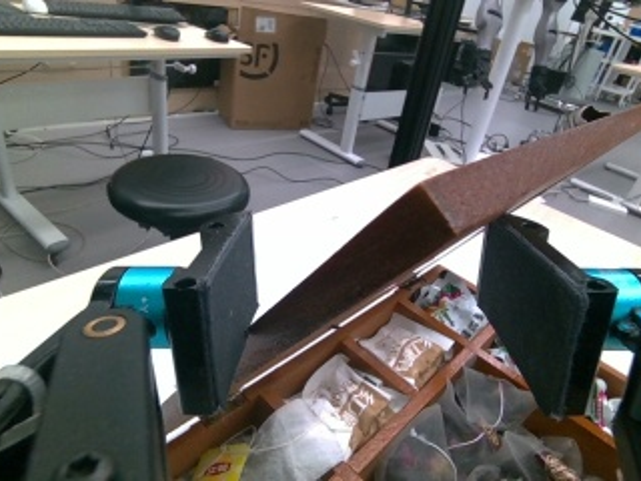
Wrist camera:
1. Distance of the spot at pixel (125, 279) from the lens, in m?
0.082 m.
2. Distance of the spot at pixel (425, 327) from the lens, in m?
0.296 m.
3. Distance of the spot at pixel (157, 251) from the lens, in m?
0.426 m.
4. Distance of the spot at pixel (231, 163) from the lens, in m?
2.185 m.
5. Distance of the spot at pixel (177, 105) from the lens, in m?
2.590 m.
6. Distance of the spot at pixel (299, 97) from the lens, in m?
2.667 m.
